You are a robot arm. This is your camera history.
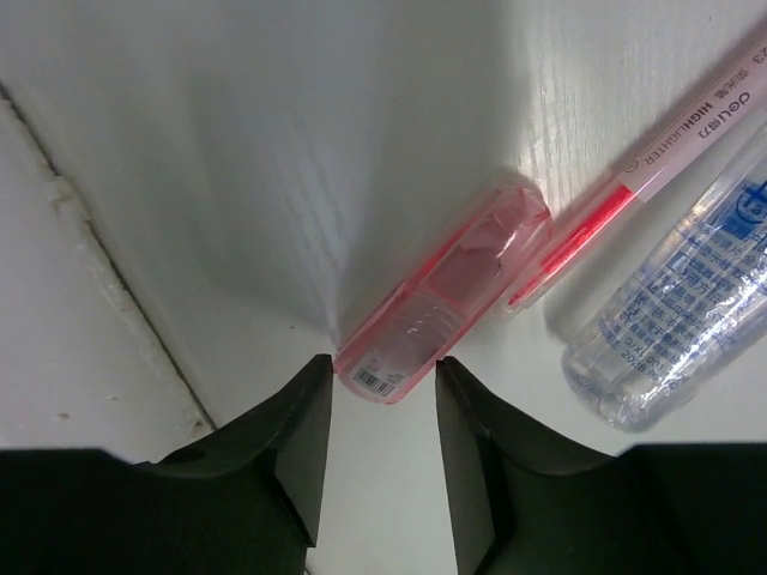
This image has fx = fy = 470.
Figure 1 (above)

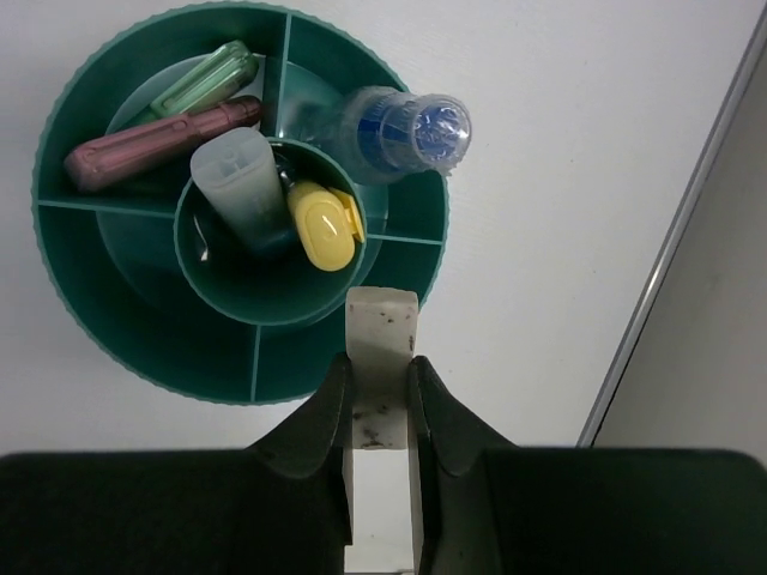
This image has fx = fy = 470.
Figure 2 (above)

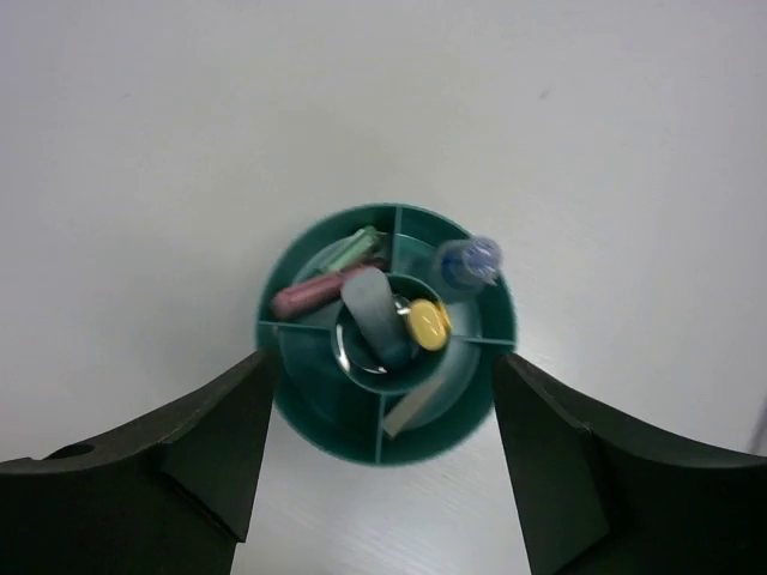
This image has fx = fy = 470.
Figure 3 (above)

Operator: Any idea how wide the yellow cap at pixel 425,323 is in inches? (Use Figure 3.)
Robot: 0.7
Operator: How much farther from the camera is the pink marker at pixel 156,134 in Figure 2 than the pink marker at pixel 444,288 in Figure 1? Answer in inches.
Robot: 1.6
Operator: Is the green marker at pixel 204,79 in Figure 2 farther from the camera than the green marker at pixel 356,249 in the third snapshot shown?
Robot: No.
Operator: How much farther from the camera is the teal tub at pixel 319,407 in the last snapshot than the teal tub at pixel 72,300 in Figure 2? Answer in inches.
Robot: 5.8
